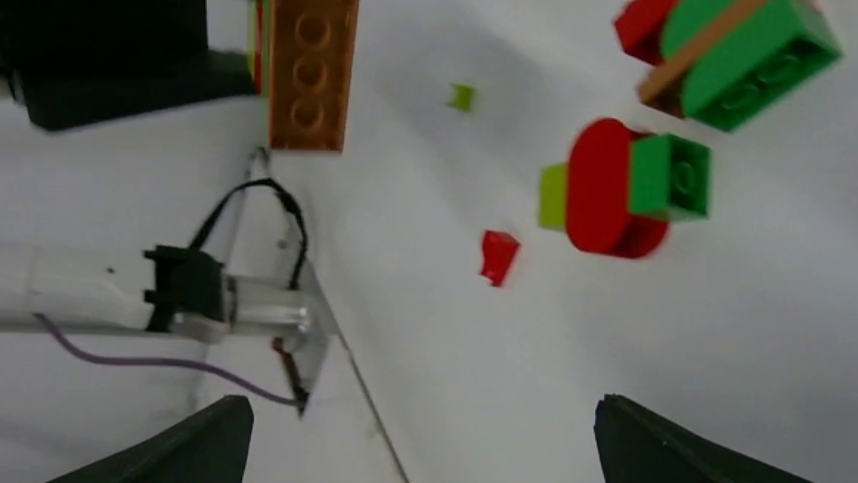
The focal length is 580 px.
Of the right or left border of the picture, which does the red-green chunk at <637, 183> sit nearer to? Right
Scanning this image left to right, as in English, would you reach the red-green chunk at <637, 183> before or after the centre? After
